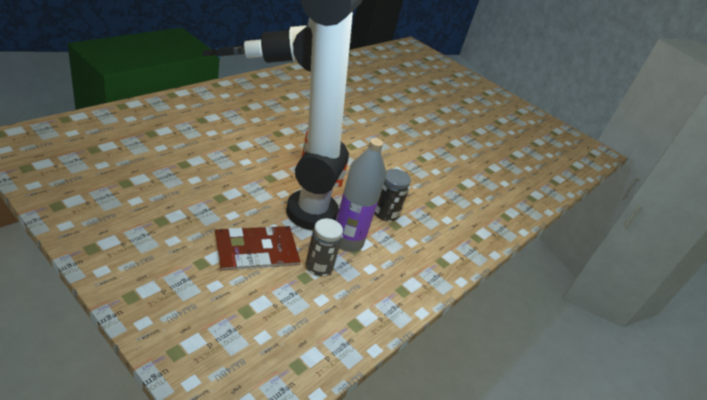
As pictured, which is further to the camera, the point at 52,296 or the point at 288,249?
the point at 52,296

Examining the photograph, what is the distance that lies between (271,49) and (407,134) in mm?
781

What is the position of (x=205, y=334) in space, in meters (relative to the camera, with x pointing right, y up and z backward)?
(-0.302, -0.274, -1.086)

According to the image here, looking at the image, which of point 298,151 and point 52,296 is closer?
point 298,151

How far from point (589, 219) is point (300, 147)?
1514 mm

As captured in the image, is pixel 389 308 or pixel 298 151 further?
pixel 298 151

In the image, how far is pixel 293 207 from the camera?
139.5 cm

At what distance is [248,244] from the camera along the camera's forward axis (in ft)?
4.24

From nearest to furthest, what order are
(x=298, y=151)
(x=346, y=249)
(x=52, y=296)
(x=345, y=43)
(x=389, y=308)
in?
1. (x=345, y=43)
2. (x=389, y=308)
3. (x=346, y=249)
4. (x=298, y=151)
5. (x=52, y=296)

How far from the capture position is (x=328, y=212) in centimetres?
141.3

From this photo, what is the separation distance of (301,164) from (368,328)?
0.42m

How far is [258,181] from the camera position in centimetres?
150.4

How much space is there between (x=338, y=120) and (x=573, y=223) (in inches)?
68.49

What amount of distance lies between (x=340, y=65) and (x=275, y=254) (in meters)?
0.47

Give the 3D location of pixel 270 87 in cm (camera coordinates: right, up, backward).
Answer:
(-30.1, 40.7, -193.3)

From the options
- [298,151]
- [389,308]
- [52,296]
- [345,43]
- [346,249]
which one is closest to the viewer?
[345,43]

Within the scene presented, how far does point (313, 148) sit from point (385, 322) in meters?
0.44

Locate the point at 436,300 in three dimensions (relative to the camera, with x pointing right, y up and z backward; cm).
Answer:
(20.2, -24.5, -129.9)

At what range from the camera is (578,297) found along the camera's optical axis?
240.1 centimetres

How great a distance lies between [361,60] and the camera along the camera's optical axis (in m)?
2.29

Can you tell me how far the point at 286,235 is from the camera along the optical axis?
134.6 cm

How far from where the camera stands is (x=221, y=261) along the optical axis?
1233 millimetres

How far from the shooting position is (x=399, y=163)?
173.3cm
